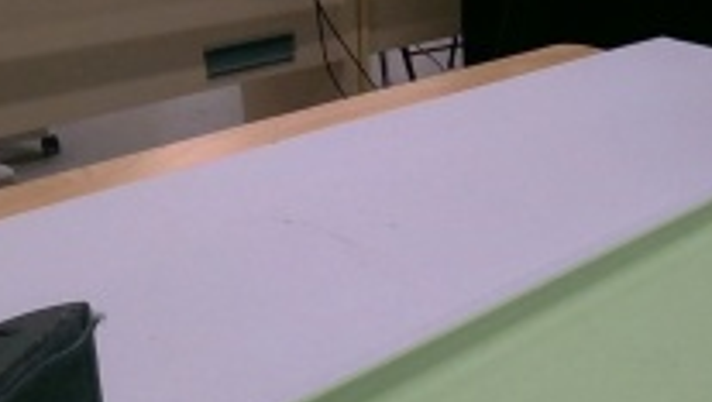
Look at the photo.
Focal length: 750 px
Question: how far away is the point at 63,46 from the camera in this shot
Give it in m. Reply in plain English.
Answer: The z-distance from the camera to the point at 63,46 is 1.330 metres.

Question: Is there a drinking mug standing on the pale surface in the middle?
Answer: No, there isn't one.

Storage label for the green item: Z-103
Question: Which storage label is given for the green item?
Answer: Z-103

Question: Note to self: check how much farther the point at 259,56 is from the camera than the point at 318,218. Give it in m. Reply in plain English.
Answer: The extra depth of the point at 259,56 over the point at 318,218 is 1.192 metres.

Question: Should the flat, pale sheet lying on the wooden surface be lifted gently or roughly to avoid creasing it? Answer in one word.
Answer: Gently

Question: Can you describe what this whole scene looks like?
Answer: A large pale lilac-white surface with a wooden edge behind it fills most of the view, with a light green surface at the lower right and a dark object at the lower left. In the background there is beige furniture with a dark rectangular panel, along with some hanging cables.

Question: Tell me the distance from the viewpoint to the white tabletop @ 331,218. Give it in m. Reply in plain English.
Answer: The estimated depth of the white tabletop @ 331,218 from the camera is 0.371 metres.

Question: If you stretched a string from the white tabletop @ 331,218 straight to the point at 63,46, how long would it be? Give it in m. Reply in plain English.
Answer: The 3D distance between the white tabletop @ 331,218 and the point at 63,46 comes to 1.111 metres.

